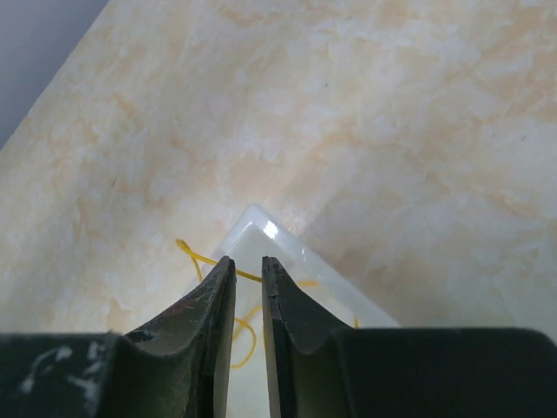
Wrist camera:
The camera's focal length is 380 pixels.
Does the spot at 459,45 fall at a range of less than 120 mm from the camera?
no

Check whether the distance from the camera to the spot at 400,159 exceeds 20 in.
no

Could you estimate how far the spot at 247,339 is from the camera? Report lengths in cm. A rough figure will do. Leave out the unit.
27

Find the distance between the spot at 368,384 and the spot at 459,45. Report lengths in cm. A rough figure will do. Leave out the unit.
28

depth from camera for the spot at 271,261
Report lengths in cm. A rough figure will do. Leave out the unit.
14

